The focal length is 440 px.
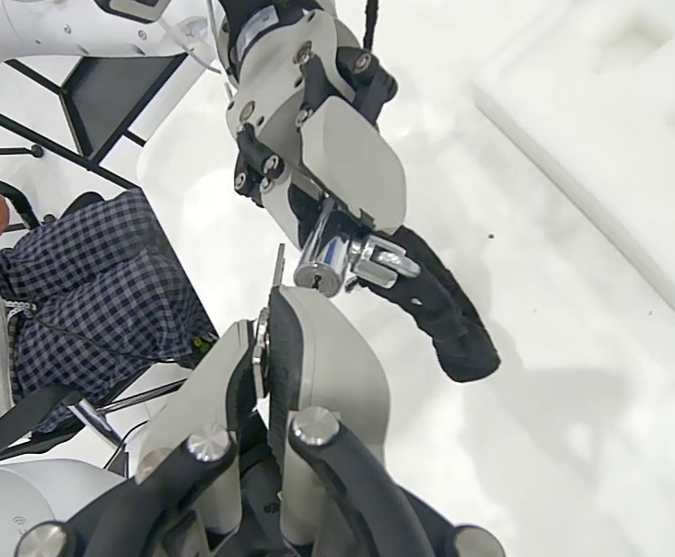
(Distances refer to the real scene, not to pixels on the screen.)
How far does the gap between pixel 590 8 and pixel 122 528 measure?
49.2 cm

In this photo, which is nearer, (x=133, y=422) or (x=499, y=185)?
(x=499, y=185)

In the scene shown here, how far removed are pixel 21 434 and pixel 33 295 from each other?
0.275 meters

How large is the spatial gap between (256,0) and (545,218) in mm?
294

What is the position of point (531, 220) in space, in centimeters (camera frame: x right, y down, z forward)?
(16.7, -5.1, 41.1)

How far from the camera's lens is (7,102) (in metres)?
2.172

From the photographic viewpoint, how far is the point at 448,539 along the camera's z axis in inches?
2.79

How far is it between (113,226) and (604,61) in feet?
2.399

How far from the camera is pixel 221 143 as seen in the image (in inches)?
23.54

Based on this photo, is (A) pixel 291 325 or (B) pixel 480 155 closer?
(A) pixel 291 325

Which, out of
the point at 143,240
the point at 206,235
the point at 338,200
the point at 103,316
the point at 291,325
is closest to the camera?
the point at 291,325

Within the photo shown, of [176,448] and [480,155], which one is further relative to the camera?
[480,155]

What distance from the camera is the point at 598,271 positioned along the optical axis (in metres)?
0.380

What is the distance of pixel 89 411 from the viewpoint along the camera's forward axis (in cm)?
74.4

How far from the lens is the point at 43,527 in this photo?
0.209 ft

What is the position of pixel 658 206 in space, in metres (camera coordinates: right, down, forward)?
(0.234, -0.053, 0.346)

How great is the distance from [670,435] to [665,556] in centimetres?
8.8

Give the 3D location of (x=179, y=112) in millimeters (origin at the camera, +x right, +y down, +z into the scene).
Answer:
(-244, -253, 654)

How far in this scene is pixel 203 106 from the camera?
0.633 meters

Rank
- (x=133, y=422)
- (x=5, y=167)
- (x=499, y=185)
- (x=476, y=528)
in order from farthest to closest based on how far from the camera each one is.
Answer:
(x=5, y=167) → (x=133, y=422) → (x=499, y=185) → (x=476, y=528)

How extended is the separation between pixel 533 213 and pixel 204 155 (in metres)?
0.425

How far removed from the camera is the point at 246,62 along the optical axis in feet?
0.780

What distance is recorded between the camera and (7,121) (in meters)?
0.869
